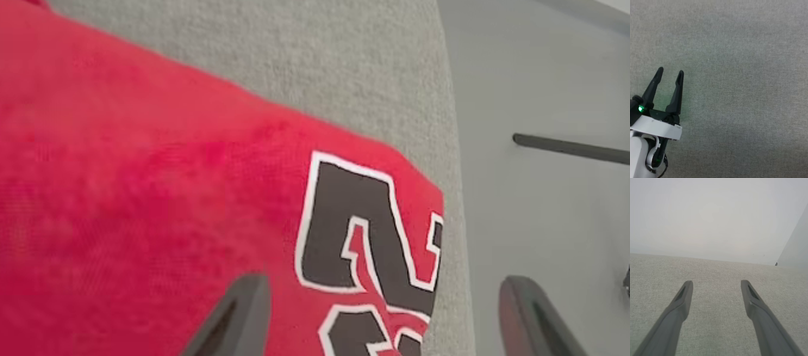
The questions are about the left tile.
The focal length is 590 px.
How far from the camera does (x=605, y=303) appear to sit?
100.0 centimetres

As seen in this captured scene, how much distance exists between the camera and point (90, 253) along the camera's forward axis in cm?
15.4

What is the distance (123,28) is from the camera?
8.34 inches

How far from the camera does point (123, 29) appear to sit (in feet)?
0.695

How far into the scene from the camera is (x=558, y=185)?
1017 millimetres

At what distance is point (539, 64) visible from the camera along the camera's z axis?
1.025 meters

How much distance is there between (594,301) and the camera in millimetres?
991

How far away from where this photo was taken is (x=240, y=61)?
0.232 meters

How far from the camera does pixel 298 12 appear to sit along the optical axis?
9.93 inches
